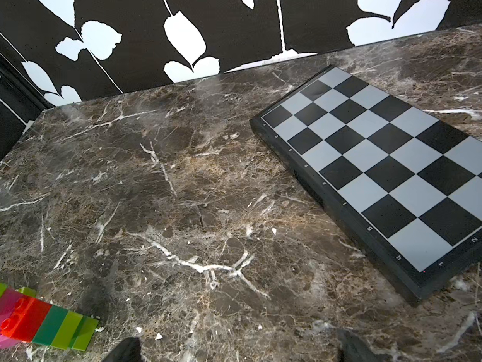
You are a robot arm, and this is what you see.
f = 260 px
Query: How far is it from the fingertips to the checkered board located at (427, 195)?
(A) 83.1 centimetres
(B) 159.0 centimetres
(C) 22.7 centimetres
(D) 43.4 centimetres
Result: C
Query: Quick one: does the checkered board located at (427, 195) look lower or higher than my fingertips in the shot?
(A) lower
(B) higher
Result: B
